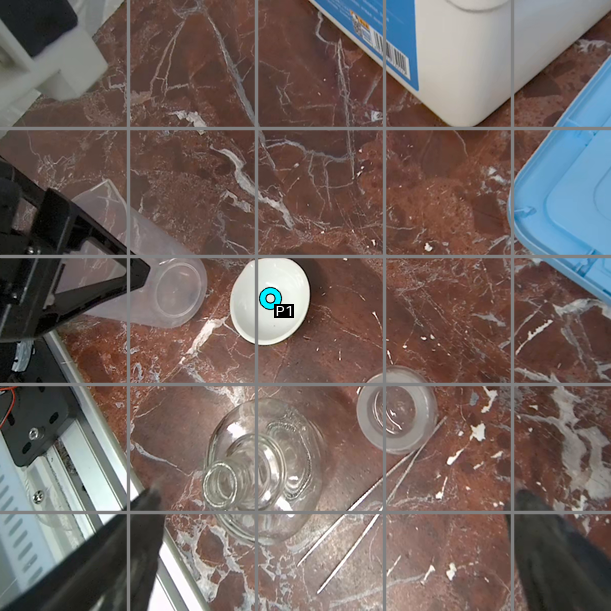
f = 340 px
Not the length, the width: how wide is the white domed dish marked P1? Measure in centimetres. Approximately 6.5 centimetres
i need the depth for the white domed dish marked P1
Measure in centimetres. Approximately 27.3 centimetres
